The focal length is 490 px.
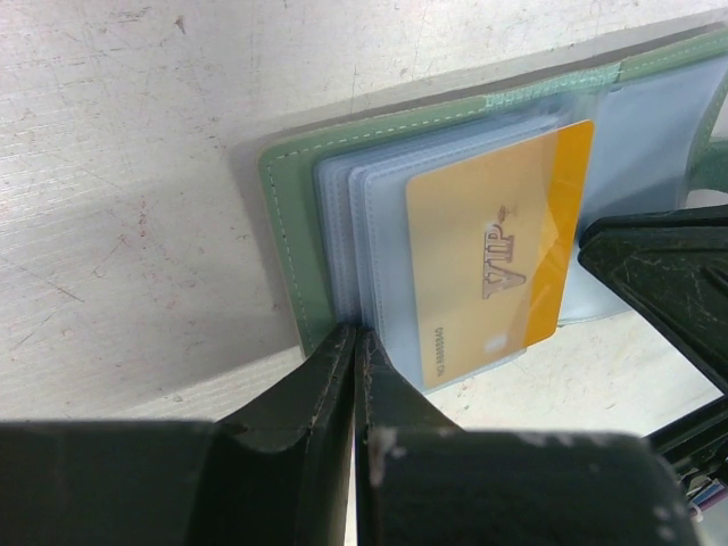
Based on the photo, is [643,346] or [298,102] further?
[643,346]

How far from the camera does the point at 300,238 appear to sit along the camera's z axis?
12.8 cm

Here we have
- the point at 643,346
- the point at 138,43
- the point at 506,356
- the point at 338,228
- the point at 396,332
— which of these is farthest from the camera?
the point at 643,346

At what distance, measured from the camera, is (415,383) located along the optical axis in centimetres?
16.4

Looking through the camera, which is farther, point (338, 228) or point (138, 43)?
point (338, 228)

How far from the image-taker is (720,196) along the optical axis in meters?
0.204

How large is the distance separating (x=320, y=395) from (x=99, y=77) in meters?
0.075

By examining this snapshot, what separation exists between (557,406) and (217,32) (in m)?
0.225

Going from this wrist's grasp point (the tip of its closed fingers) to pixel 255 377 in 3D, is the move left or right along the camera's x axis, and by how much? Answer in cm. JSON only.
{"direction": "left", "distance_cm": 3.1}

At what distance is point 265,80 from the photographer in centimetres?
10.9

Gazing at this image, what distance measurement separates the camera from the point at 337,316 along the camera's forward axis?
14.3cm

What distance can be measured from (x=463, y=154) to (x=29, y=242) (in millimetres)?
101

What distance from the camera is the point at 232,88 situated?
107mm

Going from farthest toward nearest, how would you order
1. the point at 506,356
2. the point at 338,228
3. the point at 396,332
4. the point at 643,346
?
the point at 643,346 > the point at 506,356 > the point at 396,332 > the point at 338,228

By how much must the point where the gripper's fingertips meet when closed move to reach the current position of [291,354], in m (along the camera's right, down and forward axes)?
(-0.020, 0.006, 0.004)

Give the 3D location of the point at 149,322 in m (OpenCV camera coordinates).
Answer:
(-0.055, 0.013, 0.128)

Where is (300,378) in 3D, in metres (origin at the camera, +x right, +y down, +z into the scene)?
(-0.013, 0.021, 0.099)

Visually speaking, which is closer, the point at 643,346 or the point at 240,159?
the point at 240,159

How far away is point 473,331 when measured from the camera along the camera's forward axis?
160 mm

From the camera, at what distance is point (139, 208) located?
0.112 meters

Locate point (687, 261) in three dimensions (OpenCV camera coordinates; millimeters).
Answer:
(98, -4, 146)

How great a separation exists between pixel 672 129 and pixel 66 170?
0.580 ft

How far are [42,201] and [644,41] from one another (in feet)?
0.550

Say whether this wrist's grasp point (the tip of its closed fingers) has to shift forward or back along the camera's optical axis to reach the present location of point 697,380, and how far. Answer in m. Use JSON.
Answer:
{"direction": "forward", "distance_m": 0.156}

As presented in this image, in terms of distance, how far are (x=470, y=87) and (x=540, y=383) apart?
0.149 m

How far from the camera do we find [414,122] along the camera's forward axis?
125 millimetres

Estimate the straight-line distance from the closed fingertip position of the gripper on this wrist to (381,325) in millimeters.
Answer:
11
